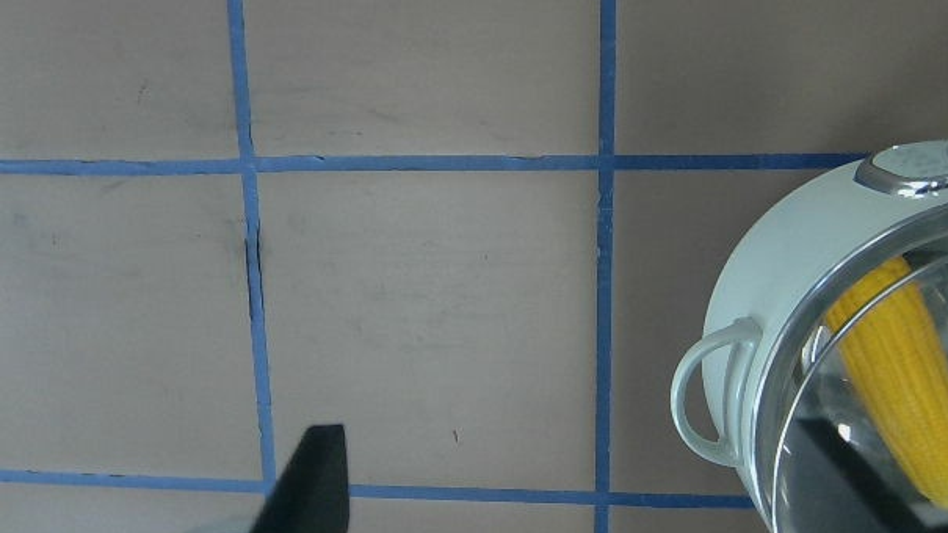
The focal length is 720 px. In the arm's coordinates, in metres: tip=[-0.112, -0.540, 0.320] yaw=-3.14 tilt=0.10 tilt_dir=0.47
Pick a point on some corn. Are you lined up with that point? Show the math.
Corn: at (893, 355)
Going straight down, the gripper lands at: (568, 193)
Gap right in the image ≈ 0.169 m
Gap up in the image ≈ -0.067 m
Image right, in the arm's axes = (cos(yaw), sin(yaw)) = (cos(-3.14), sin(-3.14)) = (-1.000, -0.002)
Image up, in the arm's axes = (-sin(yaw), cos(yaw)) = (0.002, -1.000)
Move = gap right × image right + gap up × image up = 0.169 × (-1.000, -0.002) + (-0.067) × (0.002, -1.000) = (-0.169, 0.067) m
New position = tip + move = (-0.112, -0.540) + (-0.169, 0.067) = (-0.281, -0.473) m
Distance to move = √((-0.169)² + 0.067²) = 0.182 m
Lined up (within 0.02 m)? 0.182 ≥ 0.02, so no
